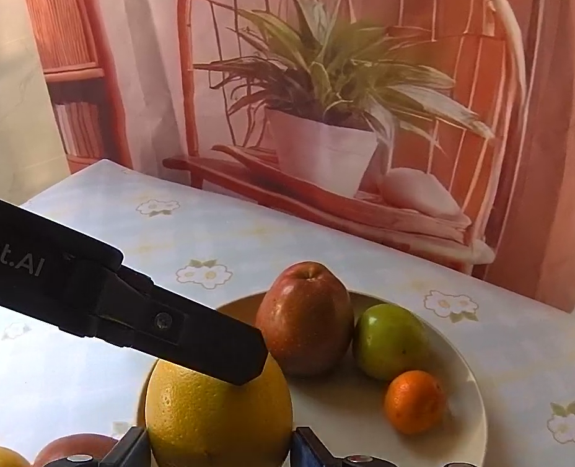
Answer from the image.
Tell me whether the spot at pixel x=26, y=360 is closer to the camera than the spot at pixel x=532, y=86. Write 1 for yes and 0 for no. 1
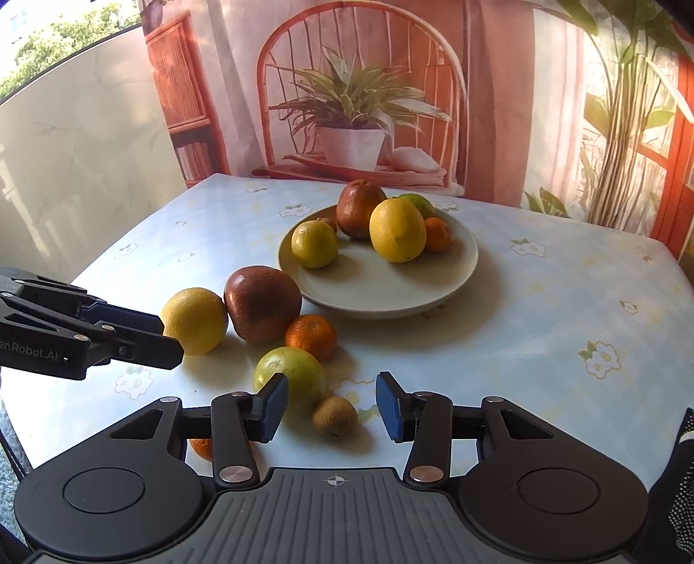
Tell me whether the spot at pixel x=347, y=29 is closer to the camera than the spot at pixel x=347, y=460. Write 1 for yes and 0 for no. 0
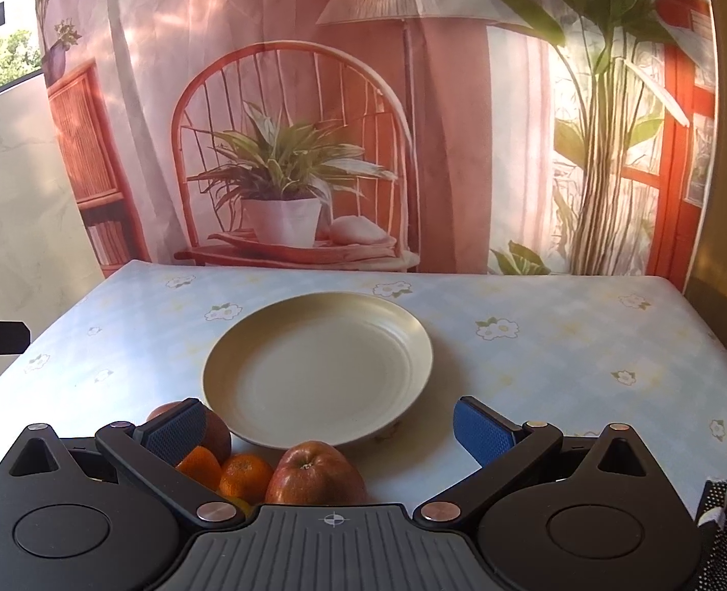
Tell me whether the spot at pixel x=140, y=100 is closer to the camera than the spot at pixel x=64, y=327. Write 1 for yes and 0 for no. 0
